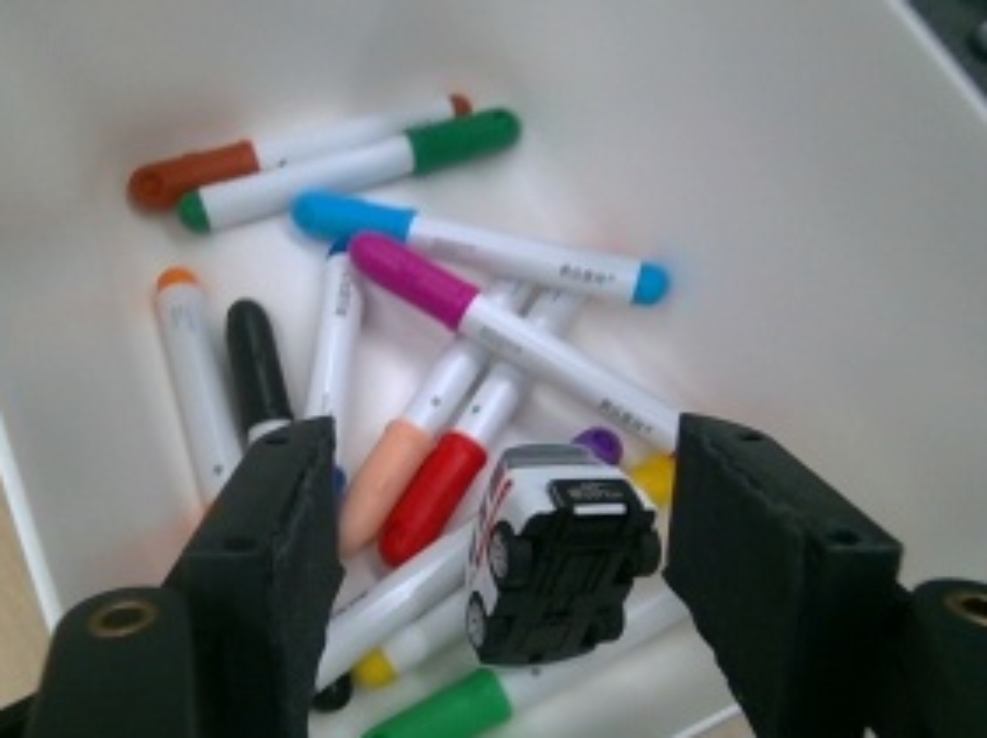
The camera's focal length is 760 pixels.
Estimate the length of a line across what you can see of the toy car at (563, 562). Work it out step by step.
True size ~ 6.1 cm
Edge pixels: (563, 445), (563, 659)
Size in pixels = 659 - 445 = 214 px
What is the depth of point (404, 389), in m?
0.27
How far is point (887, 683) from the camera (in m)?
0.07
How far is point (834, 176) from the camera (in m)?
0.19
